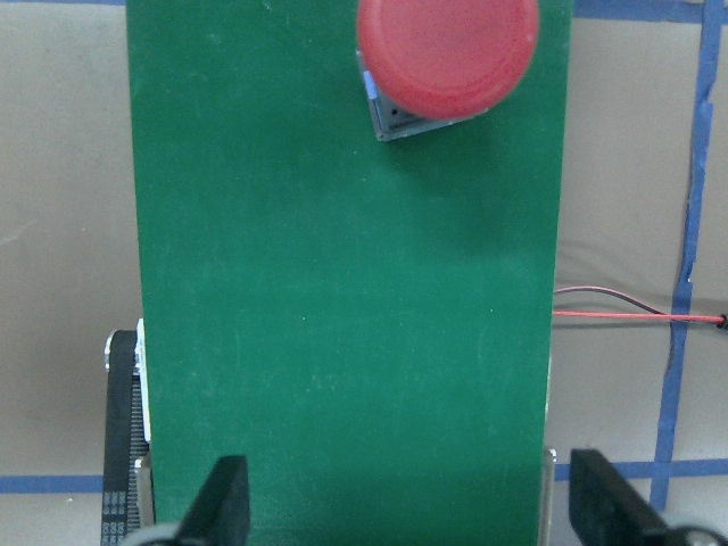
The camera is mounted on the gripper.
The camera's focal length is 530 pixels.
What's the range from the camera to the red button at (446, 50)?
The camera is 12.6 cm from the red button at (446, 50).
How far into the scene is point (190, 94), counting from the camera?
About 17.5 cm.
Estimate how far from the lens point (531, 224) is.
The camera is 18.9 cm from point (531, 224).
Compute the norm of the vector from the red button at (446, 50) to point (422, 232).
It's about 7.3 cm.
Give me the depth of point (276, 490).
It's 20.3 cm away.
